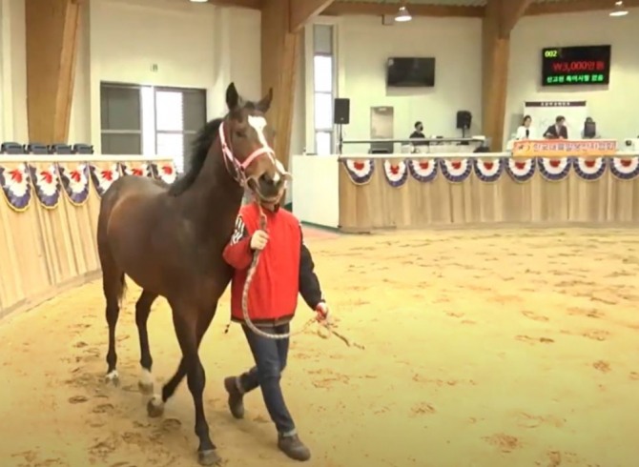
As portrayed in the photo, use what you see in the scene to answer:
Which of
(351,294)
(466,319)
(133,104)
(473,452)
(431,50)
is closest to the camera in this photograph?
(473,452)

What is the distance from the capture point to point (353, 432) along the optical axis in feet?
10.3

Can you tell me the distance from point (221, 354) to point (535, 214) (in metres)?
8.57

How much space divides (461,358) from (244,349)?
4.21 feet

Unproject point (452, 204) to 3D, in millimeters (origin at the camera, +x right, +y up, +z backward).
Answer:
(2073, 453, -11602)

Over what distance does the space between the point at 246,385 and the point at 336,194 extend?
819cm

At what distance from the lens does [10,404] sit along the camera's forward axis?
3535 mm

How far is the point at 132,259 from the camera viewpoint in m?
3.33

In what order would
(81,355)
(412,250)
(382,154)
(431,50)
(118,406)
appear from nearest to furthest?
(118,406), (81,355), (412,250), (382,154), (431,50)

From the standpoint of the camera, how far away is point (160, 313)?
560 centimetres

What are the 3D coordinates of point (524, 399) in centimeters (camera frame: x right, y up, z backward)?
(98, -80, -356)

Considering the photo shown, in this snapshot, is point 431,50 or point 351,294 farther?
point 431,50

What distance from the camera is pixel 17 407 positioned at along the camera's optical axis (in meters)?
3.50

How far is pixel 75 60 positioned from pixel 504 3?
29.2 ft

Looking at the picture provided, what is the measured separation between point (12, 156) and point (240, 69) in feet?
31.7

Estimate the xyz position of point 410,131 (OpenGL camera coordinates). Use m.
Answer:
(2.03, 2.27, -16.62)

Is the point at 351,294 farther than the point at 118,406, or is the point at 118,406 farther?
the point at 351,294

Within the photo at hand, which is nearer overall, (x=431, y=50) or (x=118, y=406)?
(x=118, y=406)

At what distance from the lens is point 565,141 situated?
12.0 m

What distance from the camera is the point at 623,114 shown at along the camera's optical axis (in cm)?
1628

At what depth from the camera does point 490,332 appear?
4.93 metres

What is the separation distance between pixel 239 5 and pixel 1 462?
12864 mm

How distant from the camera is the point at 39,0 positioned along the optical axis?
11258 mm
